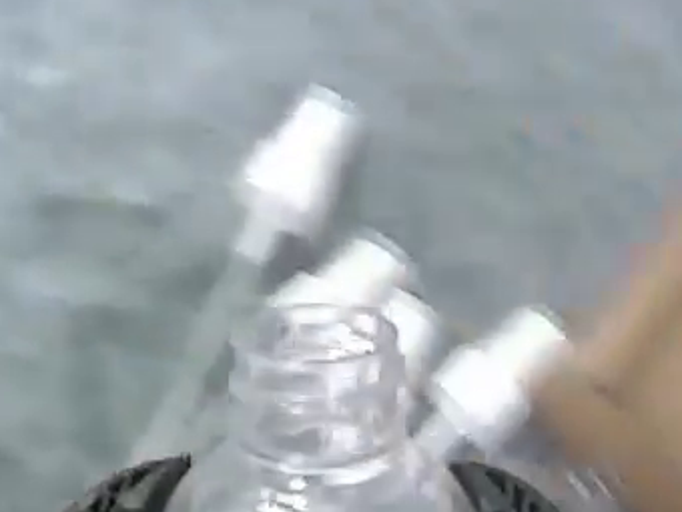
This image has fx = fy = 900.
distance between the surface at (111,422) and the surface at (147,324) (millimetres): 36
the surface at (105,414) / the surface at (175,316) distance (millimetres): 41
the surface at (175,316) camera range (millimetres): 314
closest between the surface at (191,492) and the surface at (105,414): surface at (191,492)
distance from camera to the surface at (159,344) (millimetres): 309
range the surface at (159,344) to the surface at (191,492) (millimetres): 201
